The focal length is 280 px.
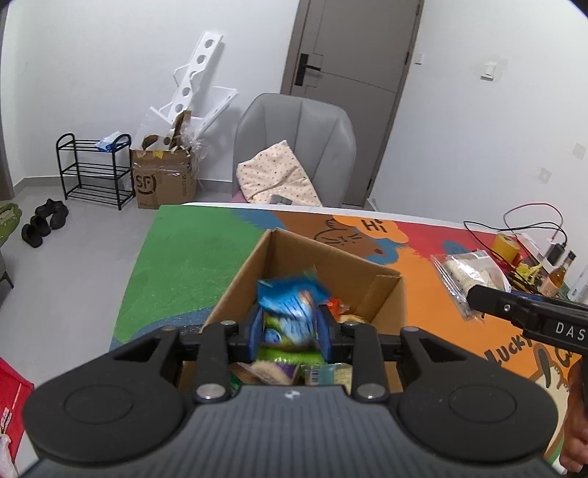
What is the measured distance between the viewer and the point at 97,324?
3.243ft

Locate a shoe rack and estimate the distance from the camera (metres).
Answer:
(94,169), 1.710 metres

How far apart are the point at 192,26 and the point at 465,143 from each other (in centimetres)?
182.0

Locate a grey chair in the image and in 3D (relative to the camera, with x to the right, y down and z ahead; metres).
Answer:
(294,147), at (0.012, -0.406, 1.082)

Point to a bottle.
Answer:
(555,279)

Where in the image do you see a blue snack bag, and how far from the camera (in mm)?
[290, 305], 142 mm

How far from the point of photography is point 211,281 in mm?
364

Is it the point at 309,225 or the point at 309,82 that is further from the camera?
the point at 309,82

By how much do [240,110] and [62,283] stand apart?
1.580 m

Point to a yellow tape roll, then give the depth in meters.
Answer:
(505,244), 0.564 meters

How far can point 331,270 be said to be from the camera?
0.305 meters

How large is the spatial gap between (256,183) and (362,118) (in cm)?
132.1

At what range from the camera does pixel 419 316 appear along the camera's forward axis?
38.0cm

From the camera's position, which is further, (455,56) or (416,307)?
(455,56)

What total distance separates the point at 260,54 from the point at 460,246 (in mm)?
1689

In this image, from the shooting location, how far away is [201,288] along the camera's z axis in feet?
1.150

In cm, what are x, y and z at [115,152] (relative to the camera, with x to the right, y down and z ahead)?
(-112.7, -60.1, 141.8)

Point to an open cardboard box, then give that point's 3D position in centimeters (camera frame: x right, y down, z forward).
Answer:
(382,291), at (10.4, 5.1, 29.8)

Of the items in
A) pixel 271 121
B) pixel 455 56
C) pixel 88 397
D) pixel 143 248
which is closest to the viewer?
pixel 88 397

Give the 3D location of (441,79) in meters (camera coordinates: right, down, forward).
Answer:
(0.939, -1.041, 1.298)

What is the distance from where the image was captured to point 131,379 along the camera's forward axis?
57 millimetres

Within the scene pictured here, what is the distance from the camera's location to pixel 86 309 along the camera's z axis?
1.024m

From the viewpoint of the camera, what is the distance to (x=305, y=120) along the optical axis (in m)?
1.041
